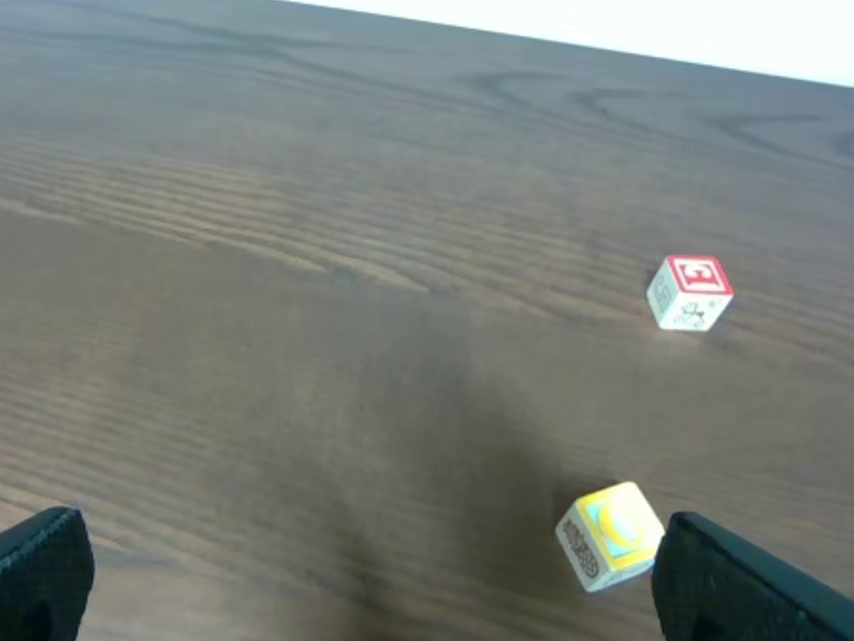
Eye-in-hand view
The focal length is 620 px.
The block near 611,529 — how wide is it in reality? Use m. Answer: 0.039 m.
